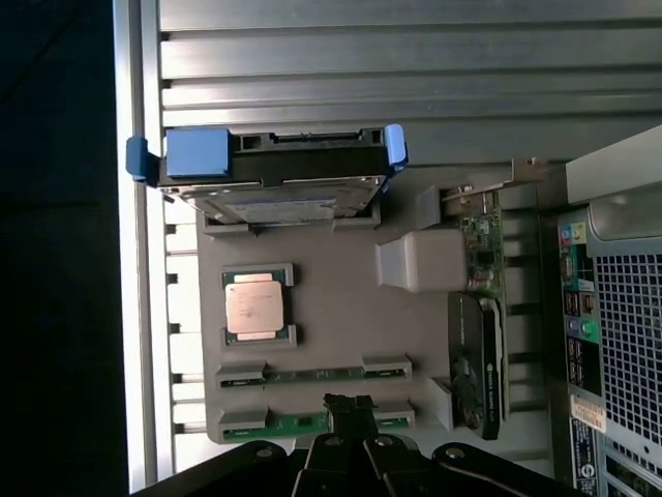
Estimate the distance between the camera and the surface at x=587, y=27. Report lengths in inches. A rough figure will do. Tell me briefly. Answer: Approximately 14 in.
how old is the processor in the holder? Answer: Can't tell from a photo.
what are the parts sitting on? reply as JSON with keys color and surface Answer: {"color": "grey", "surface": "flat panel with raised part holders"}
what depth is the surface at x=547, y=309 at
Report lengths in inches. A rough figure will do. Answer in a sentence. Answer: It's roughly 13 in from the lens.
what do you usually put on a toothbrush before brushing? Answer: Toothpaste
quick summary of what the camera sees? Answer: A grey panel holding computer parts, including a processor, memory sticks, a drive in a blue-ended caddy and expansion cards, with a PC case at the right and a black gripper at the bottom.
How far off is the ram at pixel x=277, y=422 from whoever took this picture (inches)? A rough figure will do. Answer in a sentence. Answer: I'd estimate 12 in.
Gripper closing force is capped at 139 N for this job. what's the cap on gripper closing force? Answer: The gripper closing force is capped at 139 N.
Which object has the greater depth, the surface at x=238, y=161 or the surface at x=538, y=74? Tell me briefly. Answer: the surface at x=538, y=74
